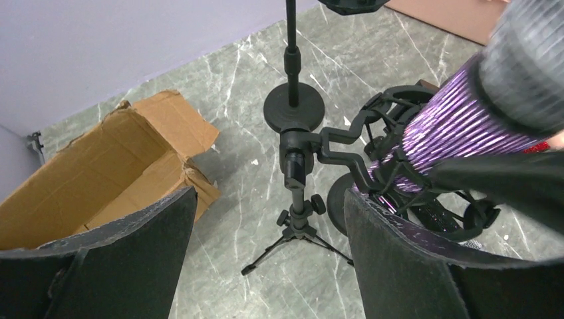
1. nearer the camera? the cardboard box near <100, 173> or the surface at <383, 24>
cardboard box near <100, 173>
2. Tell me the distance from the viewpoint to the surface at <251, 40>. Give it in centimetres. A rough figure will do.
60
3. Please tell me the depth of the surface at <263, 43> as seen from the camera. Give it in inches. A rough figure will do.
23
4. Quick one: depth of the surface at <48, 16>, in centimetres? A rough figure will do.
42
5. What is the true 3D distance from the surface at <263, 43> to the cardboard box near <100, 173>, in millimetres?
392
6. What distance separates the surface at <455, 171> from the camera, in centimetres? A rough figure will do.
13
